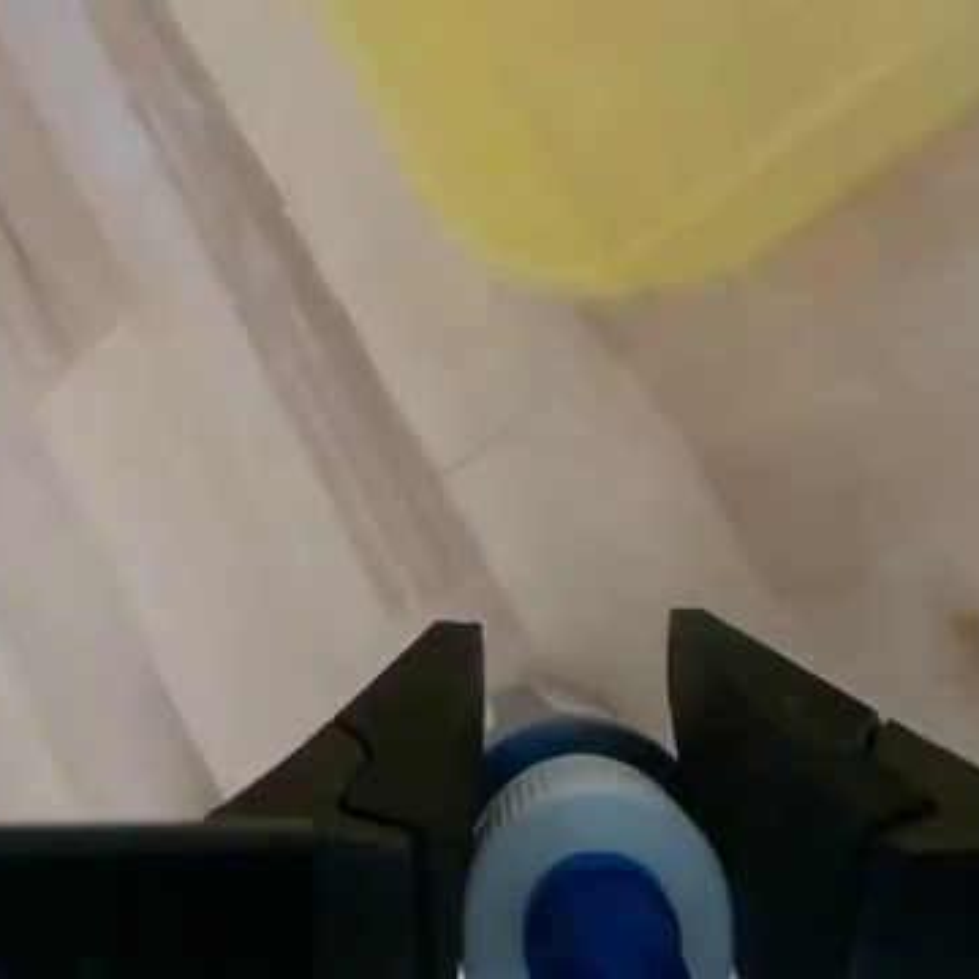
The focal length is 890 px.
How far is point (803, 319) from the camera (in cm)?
15.9
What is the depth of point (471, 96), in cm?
18.1
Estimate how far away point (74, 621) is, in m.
0.232
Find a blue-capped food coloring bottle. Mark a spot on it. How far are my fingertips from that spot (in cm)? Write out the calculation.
Where the fingertips would meet: at (577, 644), depth ≈ 10.9 cm
Blue-capped food coloring bottle: at (588, 868), depth ≈ 7.1 cm
Forward = object depth − fingertip depth = 7.1 − 10.9 = -3.8 cm
Right of the fingertips ≈ -0.3 cm
Down from the fingertips ≈ 1.2 cm
Distance = √(forward² + right² + down²) = √((-3.8)² + (-0.3)² + 1.2²) = 4.0 cm
